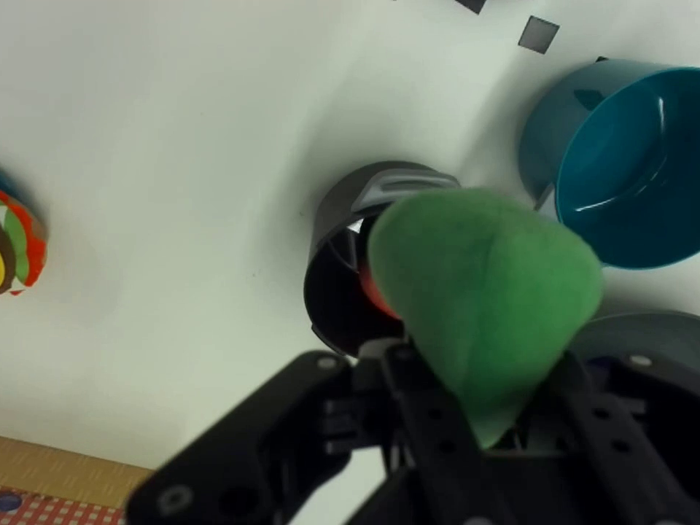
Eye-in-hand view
> which is nearer, the green pear near (485, 284) or point (623, 272)
green pear near (485, 284)
> I'd like the distance from the camera to point (559, 381). Report lengths in inches.
4.6
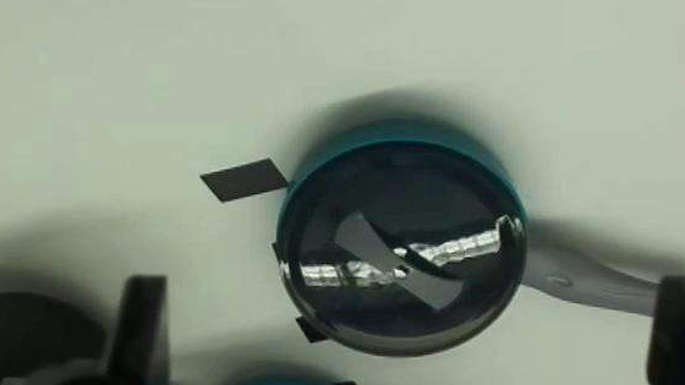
> I'd like the distance from the camera to the lidded blue pan near (405, 240). Report lengths in inches.
16.2
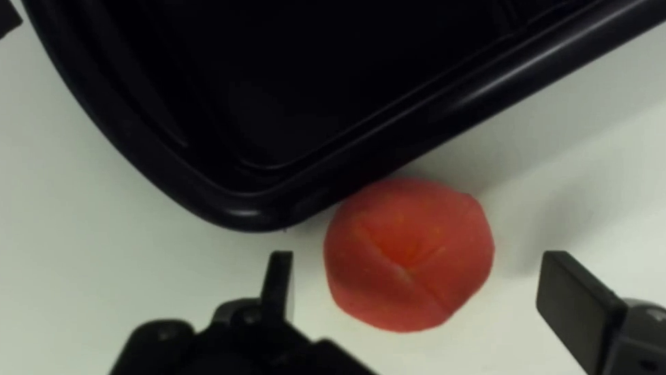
> I'd like the distance from the camera to the orange near (408, 253). Report lengths in inches.
5.3
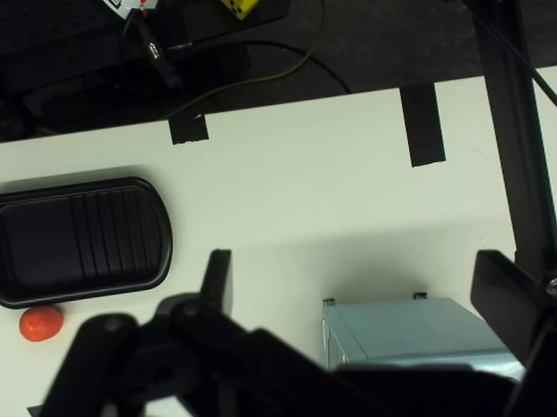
> I'd like the distance from the camera to the desk near (311, 183). Report lengths in inches.
24.8
